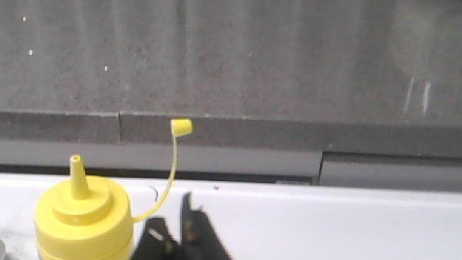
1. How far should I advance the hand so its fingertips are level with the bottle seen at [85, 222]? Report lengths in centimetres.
16.8 cm forward.
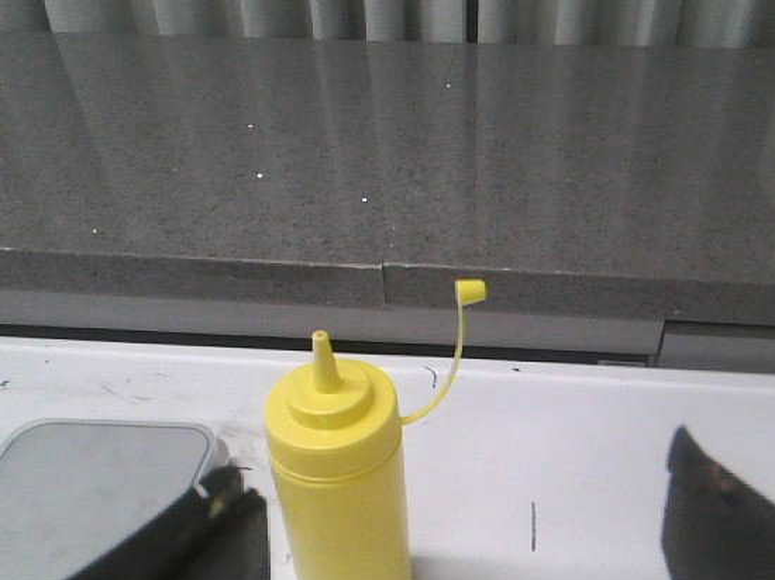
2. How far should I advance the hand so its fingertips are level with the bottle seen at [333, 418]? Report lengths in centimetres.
15.9 cm forward.
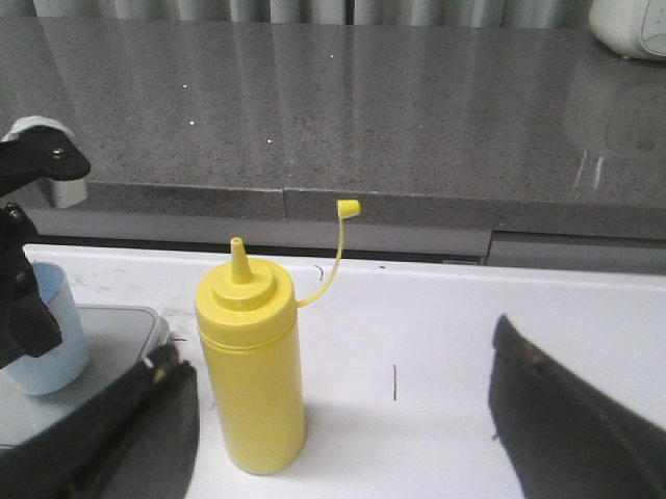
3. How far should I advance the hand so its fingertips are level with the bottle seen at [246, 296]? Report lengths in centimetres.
16.2 cm forward.
